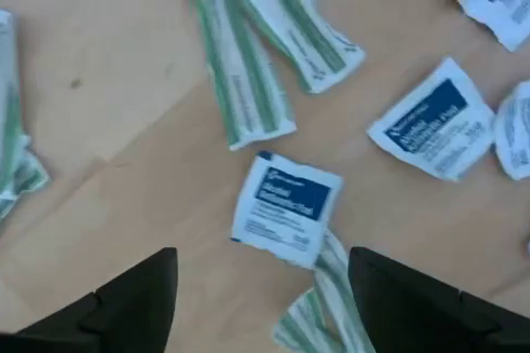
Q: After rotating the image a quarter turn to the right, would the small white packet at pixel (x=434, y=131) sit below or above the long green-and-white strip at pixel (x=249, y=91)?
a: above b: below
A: b
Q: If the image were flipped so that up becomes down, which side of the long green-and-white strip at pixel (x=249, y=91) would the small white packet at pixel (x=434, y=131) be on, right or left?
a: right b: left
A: a
